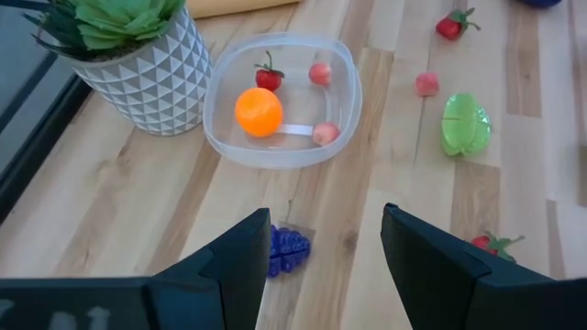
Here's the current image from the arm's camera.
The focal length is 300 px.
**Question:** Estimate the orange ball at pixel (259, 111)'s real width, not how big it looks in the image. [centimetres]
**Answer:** Approximately 5.2 cm

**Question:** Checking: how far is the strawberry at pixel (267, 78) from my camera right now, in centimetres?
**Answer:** Approximately 35.7 cm

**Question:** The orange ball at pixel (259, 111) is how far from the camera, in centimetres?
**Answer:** Approximately 32.1 cm

